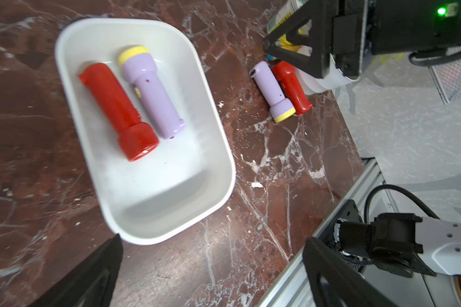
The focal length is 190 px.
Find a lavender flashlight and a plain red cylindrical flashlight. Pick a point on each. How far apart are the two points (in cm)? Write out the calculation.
Lavender flashlight: at (135, 60), depth ≈ 24.7 cm
Plain red cylindrical flashlight: at (137, 138), depth ≈ 23.0 cm
Offset in the image plane ≈ 9.7 cm
Depth offset = 24.7 - 23.0 = 1.7 cm
Distance = √(offset in the image plane² + depth offset²) = √(9.7² + 1.7²) = 9.8 cm
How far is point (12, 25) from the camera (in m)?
0.23
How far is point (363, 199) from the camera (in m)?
0.52
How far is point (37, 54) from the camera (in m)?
0.23
